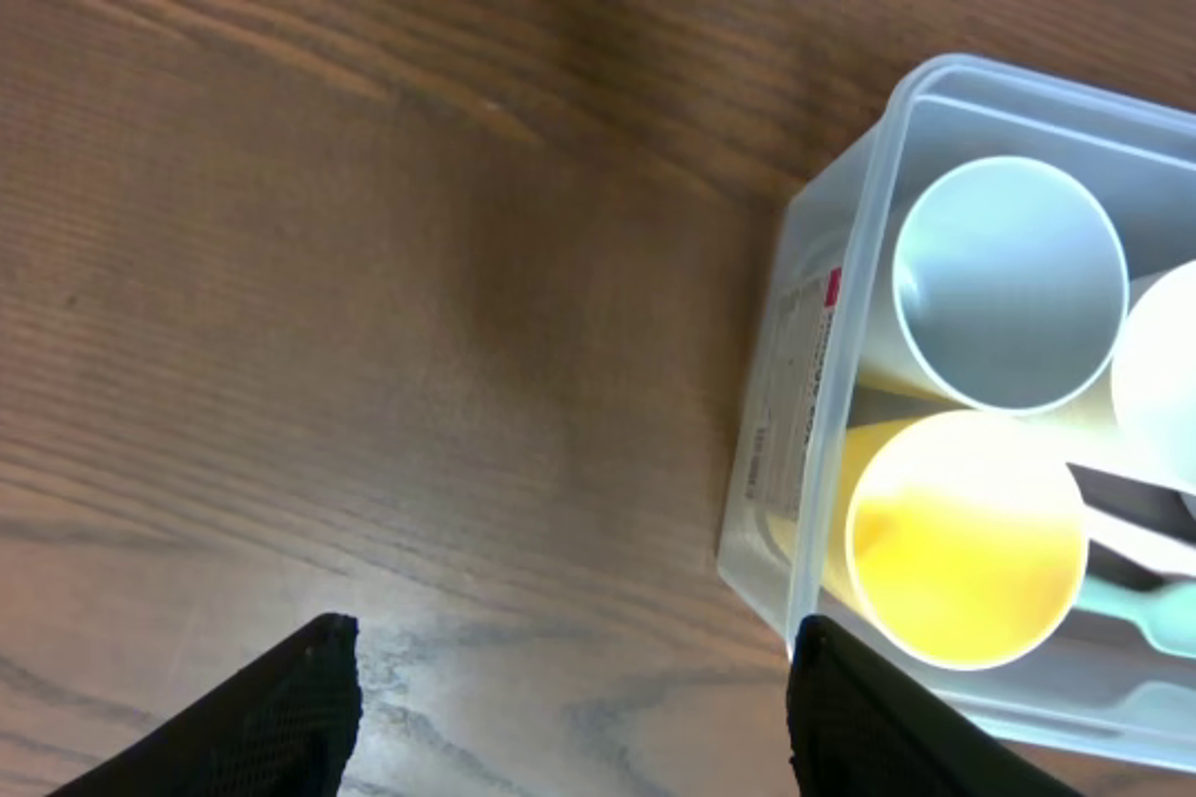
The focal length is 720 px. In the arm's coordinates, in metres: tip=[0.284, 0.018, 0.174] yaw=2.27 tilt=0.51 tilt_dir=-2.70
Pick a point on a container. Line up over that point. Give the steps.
Container: pixel (1186, 209)
Where the gripper would land: (491, 506)
Offset right in the picture ≈ 0.220 m
Offset up in the picture ≈ 0.103 m
Picture right, in the arm's axes = (cos(yaw), sin(yaw)) = (cos(2.27), sin(2.27)) = (-0.644, 0.765)
Picture up, in the arm's axes = (-sin(yaw), cos(yaw)) = (-0.765, -0.644)
Move = offset right × picture right + offset up × picture up = 0.220 × (-0.644, 0.765) + 0.103 × (-0.765, -0.644) = (-0.220, 0.102) m
Target = tip + move = (0.284, 0.018) + (-0.220, 0.102) = (0.064, 0.120) m
Length of the move = √((-0.220)² + 0.102²) = 0.242 m
Lined up to begin with (within 0.02 m)? 0.242 ≥ 0.02, so no
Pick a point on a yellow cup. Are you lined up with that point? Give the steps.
Yellow cup: pixel (960, 543)
Where the gripper would land: (491, 506)
Offset right in the picture ≈ 0.158 m
Offset up in the picture ≈ -0.008 m
Picture right, in the arm's axes = (cos(yaw), sin(yaw)) = (cos(2.27), sin(2.27)) = (-0.644, 0.765)
Picture up, in the arm's axes = (-sin(yaw), cos(yaw)) = (-0.765, -0.644)
Move = offset right × picture right + offset up × picture up = 0.158 × (-0.644, 0.765) + (-0.008) × (-0.765, -0.644) = (-0.096, 0.126) m
Target = tip + move = (0.284, 0.018) + (-0.096, 0.126) = (0.188, 0.144) m
Length of the move = √((-0.096)² + 0.126²) = 0.158 m
Lined up (within 0.02 m)? 0.158 ≥ 0.02, so no
